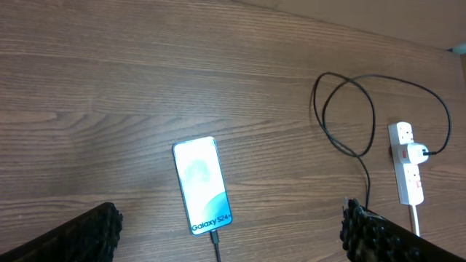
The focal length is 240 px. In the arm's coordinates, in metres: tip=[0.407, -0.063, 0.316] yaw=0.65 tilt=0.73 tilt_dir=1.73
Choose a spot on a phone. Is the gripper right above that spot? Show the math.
Phone: pixel (194, 152)
Where the gripper would land: (156, 183)
Gap right in the image ≈ 0.060 m
Gap up in the image ≈ 0.052 m
Image right, in the arm's axes = (cos(yaw), sin(yaw)) = (cos(0.65), sin(0.65)) = (0.796, 0.605)
Image up, in the arm's axes = (-sin(yaw), cos(yaw)) = (-0.605, 0.796)
Move = gap right × image right + gap up × image up = 0.060 × (0.796, 0.605) + 0.052 × (-0.605, 0.796) = (0.016, 0.078) m
New position = tip + move = (0.407, -0.063) + (0.016, 0.078) = (0.423, 0.015) m
Distance to move = √(0.016² + 0.078²) = 0.080 m
Lined up (within 0.02 m)? 0.080 ≥ 0.02, so no
